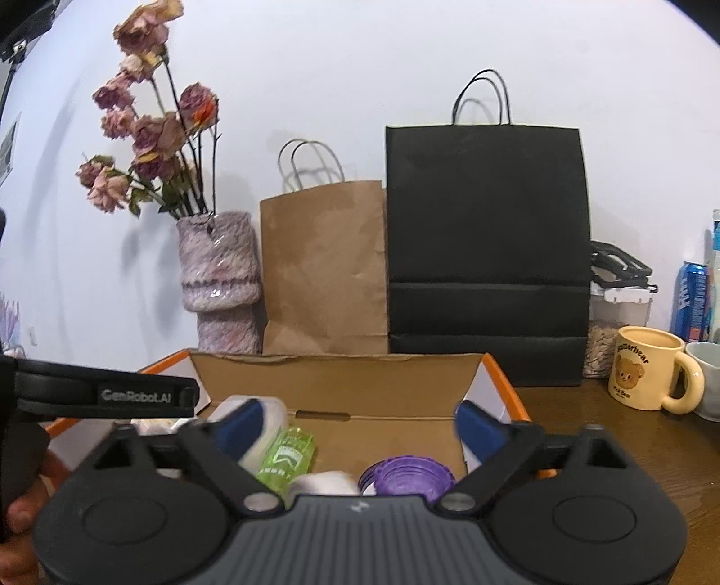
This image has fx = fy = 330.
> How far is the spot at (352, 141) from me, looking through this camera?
Approximately 47.7 centimeters.
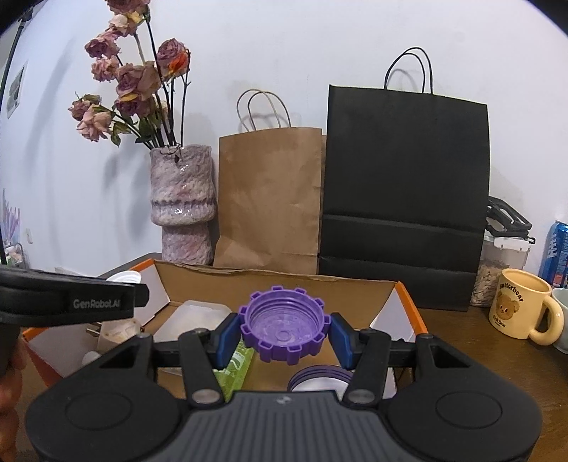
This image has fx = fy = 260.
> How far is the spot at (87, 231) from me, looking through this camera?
Approximately 73.8 centimeters.
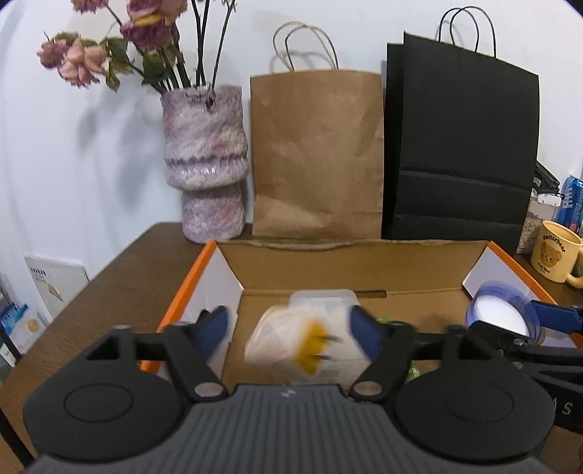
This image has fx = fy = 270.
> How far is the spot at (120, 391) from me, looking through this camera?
Approximately 5.0 centimeters.
